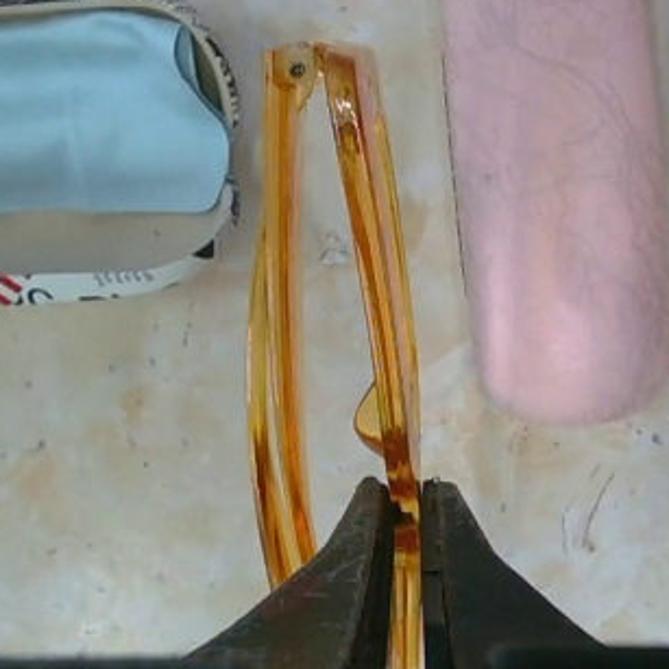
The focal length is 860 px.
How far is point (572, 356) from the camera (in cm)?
24.3
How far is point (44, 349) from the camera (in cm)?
30.3
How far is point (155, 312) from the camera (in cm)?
29.7
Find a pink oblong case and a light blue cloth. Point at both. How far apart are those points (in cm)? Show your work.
Pink oblong case: pixel (550, 46), depth ≈ 23.9 cm
Light blue cloth: pixel (70, 110), depth ≈ 27.3 cm
Gap in the image plane ≈ 15.0 cm
Depth gap = 27.3 - 23.9 = 3.4 cm
Distance = √(gap in the image plane² + depth gap²) = √(15.0² + 3.4²) = 15.4 cm
